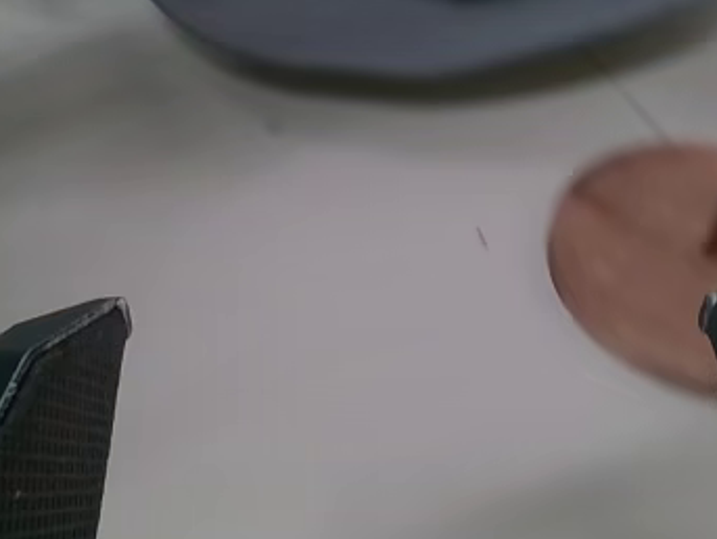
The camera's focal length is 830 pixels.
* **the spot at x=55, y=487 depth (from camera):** 7.4 cm
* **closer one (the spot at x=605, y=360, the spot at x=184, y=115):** the spot at x=605, y=360
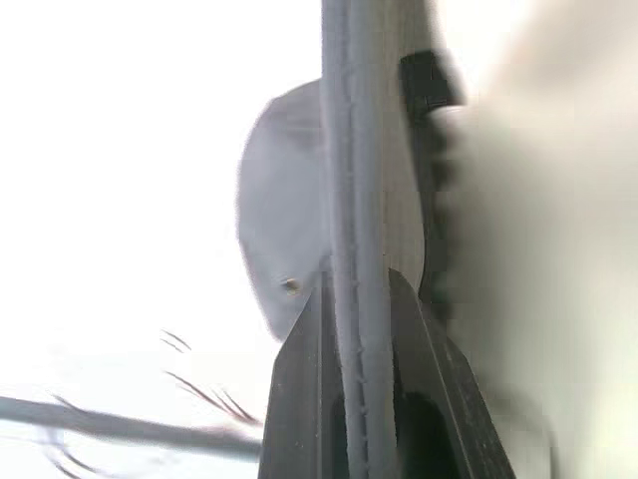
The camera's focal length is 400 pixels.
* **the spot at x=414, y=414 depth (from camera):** 6.3 cm
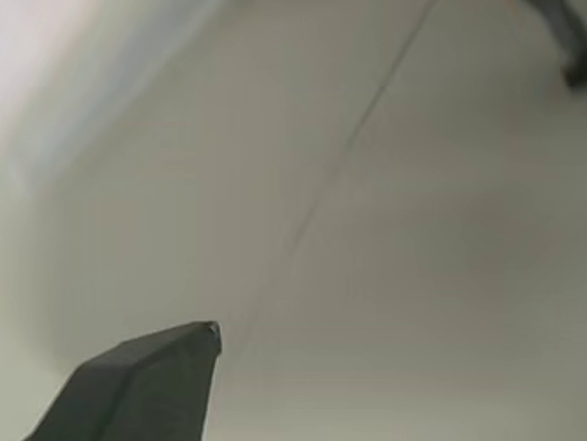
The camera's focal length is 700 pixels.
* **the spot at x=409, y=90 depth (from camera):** 24.5 cm
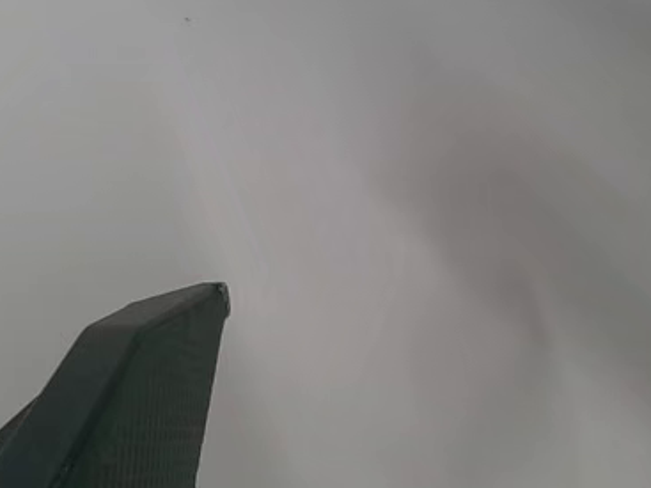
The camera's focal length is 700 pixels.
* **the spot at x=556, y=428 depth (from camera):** 13.0 cm
